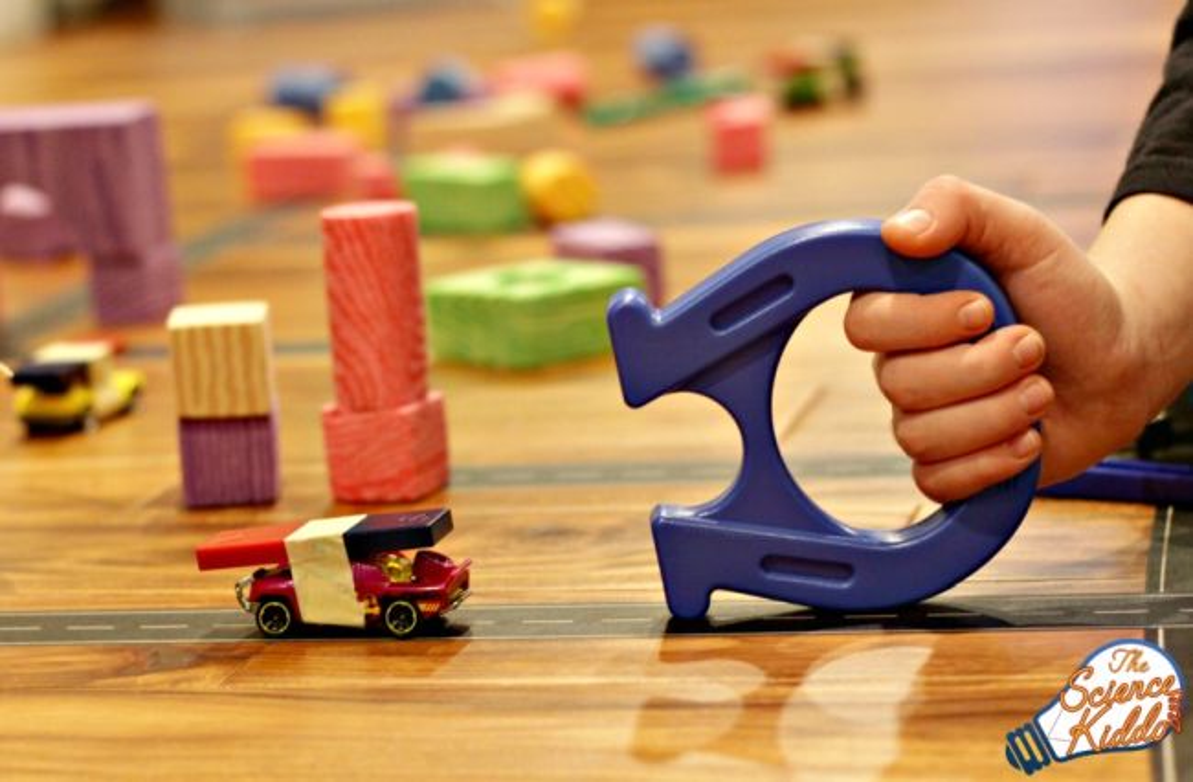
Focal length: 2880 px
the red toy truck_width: 30 mm
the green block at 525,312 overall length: 87 mm
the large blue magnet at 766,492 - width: 114 mm
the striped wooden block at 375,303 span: 68 mm
